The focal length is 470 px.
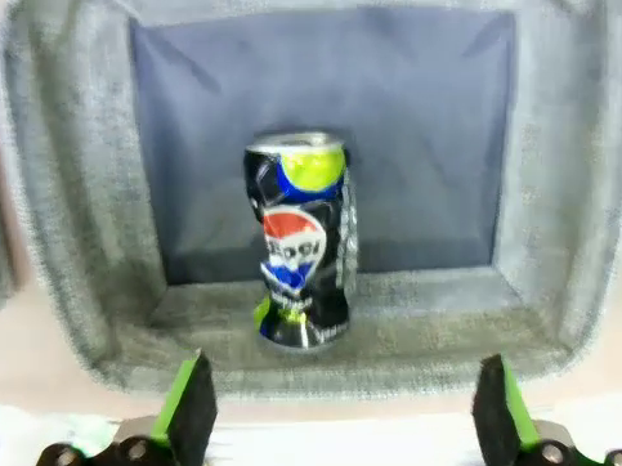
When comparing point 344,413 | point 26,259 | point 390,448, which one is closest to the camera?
point 26,259

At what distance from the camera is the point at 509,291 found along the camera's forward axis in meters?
0.274

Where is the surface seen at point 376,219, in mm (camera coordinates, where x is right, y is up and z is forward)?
(38, 8, 267)

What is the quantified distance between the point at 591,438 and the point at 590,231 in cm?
42.8

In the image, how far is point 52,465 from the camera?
8.4cm

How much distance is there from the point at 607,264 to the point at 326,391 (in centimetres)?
15.6

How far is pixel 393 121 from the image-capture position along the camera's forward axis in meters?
0.243

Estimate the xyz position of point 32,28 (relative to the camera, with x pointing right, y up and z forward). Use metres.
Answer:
(-0.129, 0.096, 0.177)

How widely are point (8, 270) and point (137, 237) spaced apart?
116 mm

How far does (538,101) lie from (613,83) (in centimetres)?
5.5

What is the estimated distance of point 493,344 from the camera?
252mm

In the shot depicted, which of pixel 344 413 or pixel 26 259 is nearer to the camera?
pixel 26 259

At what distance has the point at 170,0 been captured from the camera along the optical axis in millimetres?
216

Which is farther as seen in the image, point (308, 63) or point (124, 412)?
point (124, 412)

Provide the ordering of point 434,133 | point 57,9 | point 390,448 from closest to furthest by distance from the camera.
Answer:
point 57,9 → point 434,133 → point 390,448

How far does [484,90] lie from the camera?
23.3cm

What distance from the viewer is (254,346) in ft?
0.883

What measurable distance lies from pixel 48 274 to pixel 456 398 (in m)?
0.288

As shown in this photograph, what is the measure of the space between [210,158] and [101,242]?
83 mm

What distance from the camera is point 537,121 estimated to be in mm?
232

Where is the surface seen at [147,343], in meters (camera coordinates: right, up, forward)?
(-0.101, -0.067, 0.271)

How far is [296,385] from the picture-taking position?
234 millimetres

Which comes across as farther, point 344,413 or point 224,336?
point 344,413
